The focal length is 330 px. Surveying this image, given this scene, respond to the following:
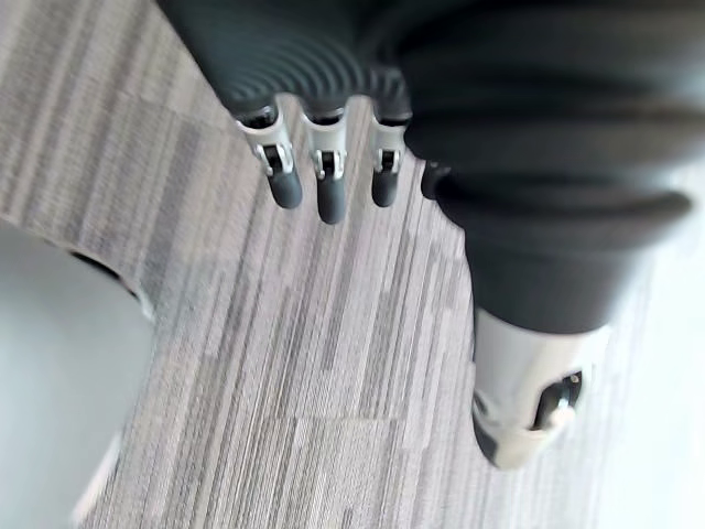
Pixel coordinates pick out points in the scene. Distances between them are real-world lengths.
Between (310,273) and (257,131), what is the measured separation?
1.584ft

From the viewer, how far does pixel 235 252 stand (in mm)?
544

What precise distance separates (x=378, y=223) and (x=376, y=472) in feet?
1.67

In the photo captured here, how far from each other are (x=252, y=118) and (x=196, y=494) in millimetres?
612

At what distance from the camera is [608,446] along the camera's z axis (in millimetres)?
1133

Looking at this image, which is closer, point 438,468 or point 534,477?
point 438,468

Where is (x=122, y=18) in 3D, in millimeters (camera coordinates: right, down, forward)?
(-335, -357, 467)

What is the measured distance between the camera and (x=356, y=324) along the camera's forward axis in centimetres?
65.8

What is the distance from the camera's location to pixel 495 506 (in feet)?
2.85

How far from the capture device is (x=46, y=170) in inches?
17.02

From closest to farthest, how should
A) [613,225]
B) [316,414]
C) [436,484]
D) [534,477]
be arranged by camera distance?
[613,225]
[316,414]
[436,484]
[534,477]

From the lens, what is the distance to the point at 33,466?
9.9 centimetres

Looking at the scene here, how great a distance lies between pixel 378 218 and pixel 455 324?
1.040ft

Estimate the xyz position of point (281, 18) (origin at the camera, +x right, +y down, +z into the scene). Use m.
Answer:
(-0.015, -0.049, 0.064)

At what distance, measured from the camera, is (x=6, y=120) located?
16.20 inches

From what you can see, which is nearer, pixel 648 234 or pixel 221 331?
pixel 648 234

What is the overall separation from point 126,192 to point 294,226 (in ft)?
0.80

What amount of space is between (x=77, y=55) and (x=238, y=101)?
0.55 m

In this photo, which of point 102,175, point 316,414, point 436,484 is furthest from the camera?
point 436,484

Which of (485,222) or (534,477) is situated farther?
(534,477)

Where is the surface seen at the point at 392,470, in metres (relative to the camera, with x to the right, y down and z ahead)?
(0.064, 0.416, 0.710)

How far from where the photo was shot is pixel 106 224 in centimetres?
46.3

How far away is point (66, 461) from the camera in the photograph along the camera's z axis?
111 mm
